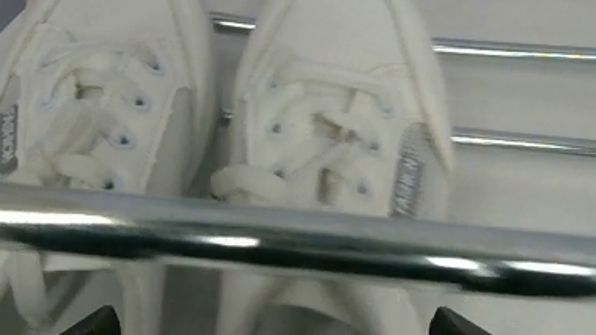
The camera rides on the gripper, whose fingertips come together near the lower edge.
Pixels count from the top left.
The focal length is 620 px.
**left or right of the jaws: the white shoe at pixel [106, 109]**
Left

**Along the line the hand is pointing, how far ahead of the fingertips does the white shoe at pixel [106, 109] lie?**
9.8cm

